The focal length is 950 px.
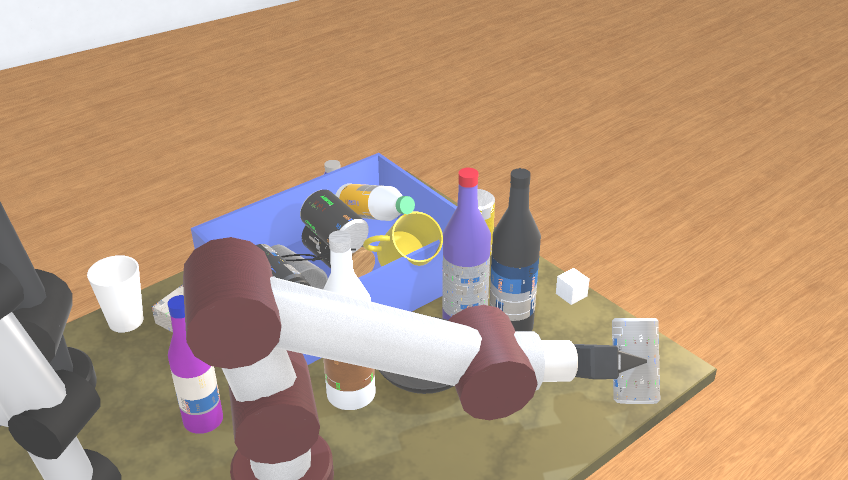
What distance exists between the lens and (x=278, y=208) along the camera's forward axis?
5.650 feet

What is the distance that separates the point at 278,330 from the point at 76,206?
7.760ft

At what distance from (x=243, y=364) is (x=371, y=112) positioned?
2.705 m

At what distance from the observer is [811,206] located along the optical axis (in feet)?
10.491

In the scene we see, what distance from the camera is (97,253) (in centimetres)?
301.3

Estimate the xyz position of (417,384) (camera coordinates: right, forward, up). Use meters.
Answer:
(-0.010, 1.483, -0.227)

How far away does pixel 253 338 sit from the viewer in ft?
3.616

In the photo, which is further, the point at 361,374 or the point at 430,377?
the point at 361,374

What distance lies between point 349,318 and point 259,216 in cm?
58.7

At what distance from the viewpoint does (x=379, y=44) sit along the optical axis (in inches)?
167.51

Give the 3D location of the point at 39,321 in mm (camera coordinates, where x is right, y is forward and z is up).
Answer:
(-545, 1339, -115)

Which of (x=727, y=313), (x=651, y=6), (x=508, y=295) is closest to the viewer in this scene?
(x=508, y=295)

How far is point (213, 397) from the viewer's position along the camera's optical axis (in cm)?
138.7

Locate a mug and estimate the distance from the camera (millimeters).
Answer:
(406,238), 1676 millimeters

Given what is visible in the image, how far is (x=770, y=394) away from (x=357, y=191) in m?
1.422

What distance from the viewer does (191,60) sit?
4.136 meters

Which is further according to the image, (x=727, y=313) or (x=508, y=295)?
(x=727, y=313)

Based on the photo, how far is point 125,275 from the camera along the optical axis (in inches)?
62.93
